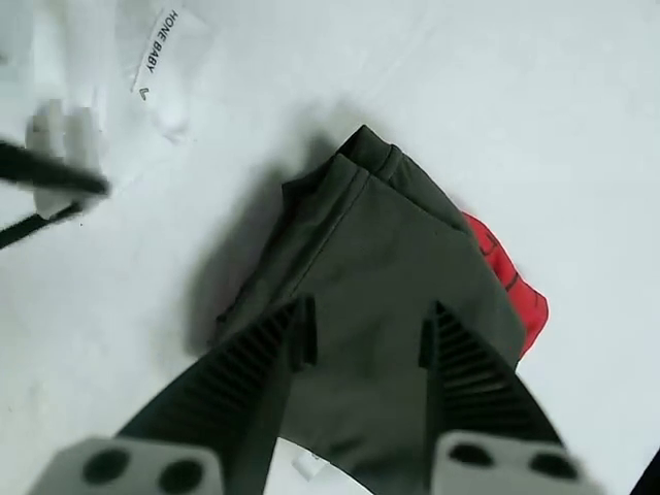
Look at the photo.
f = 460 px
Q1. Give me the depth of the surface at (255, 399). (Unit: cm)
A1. 9.4cm

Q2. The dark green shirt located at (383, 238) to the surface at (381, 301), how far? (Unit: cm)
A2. 3.3cm

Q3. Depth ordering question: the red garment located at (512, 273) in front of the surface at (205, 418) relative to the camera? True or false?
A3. False

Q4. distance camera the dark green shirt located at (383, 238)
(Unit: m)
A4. 0.228m

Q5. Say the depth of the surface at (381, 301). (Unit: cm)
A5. 23.6cm

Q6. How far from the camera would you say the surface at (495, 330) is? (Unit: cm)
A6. 25.8cm

